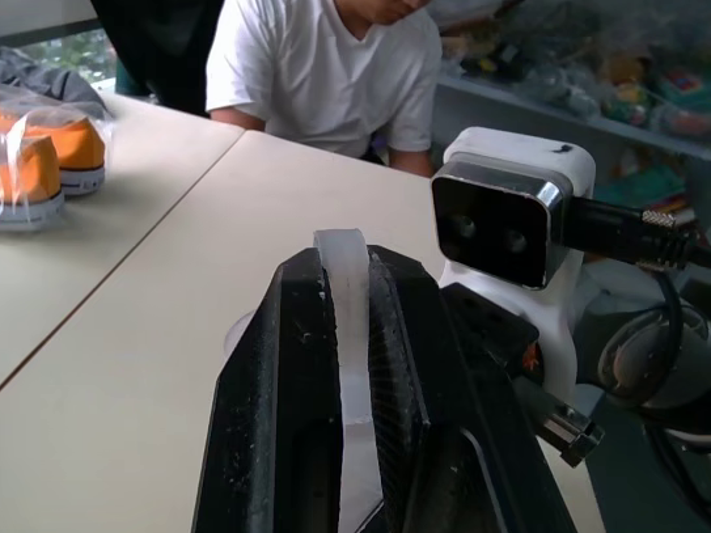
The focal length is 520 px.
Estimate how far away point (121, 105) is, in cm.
74.1
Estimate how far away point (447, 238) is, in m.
0.184
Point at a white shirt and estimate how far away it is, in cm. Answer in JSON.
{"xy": [287, 64], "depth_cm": 93.2}
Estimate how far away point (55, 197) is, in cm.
45.1
